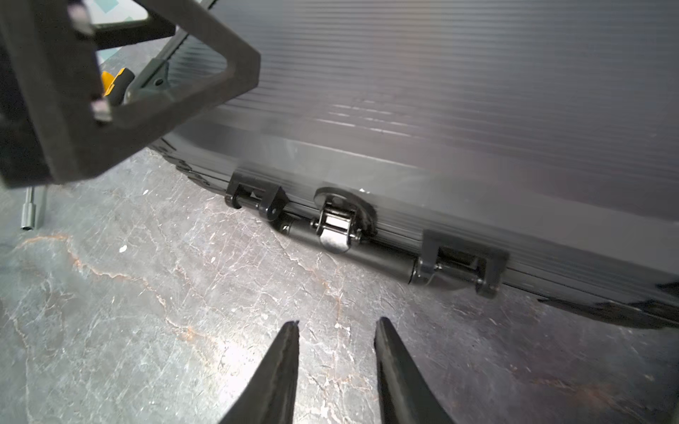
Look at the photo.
**What width must the gripper clear to close on the metal latch @ (x=345, y=221)?**
33mm

